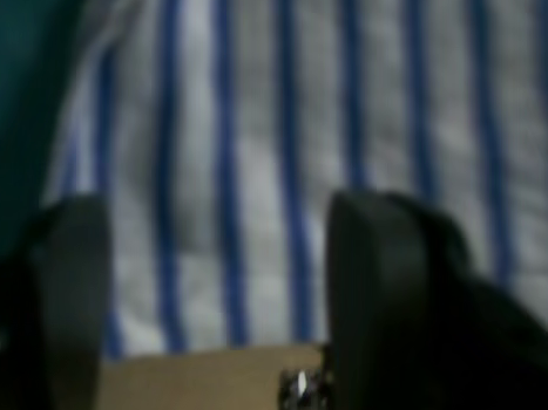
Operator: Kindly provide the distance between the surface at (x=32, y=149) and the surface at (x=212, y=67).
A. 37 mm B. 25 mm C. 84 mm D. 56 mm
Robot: D. 56 mm
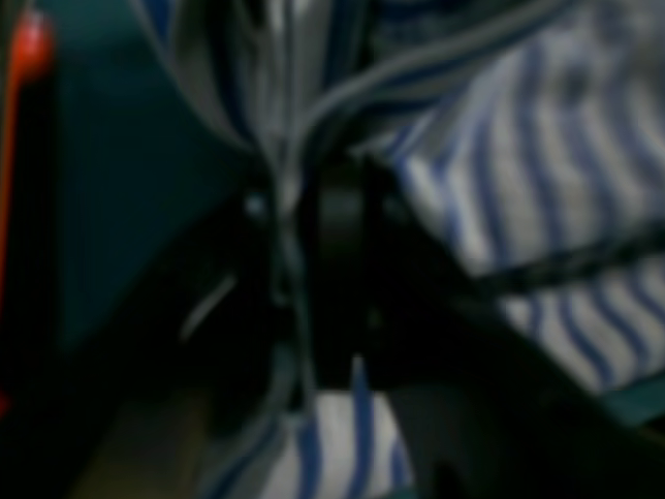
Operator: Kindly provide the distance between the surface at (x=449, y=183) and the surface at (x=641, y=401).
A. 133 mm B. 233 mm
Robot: A. 133 mm
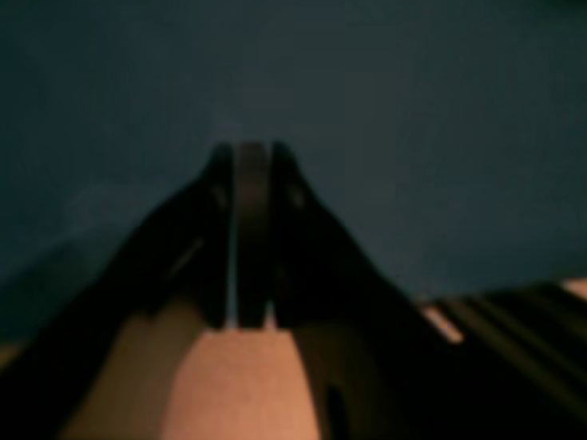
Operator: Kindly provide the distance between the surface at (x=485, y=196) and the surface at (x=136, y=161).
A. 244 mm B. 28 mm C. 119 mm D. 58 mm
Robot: C. 119 mm
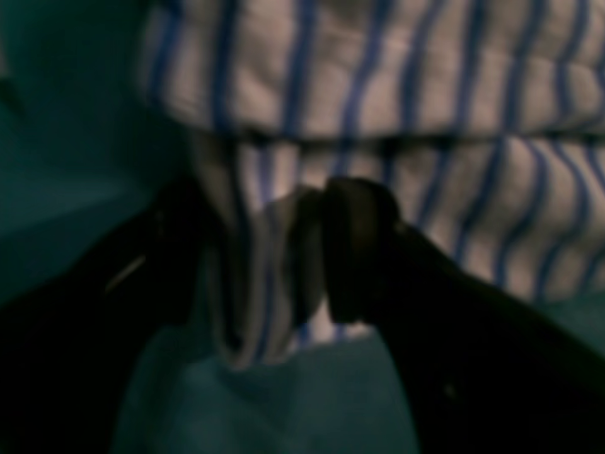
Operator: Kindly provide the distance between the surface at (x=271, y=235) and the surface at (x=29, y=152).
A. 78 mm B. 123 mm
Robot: A. 78 mm
